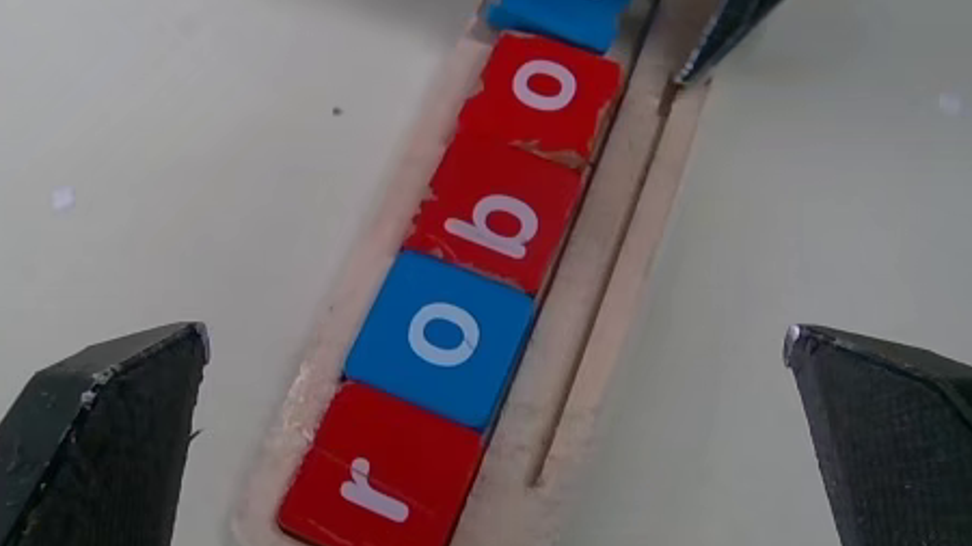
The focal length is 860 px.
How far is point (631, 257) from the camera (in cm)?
18.9
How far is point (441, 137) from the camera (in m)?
0.204
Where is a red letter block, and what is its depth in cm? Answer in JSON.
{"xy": [543, 100], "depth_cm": 19.8}
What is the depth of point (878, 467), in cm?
8.2
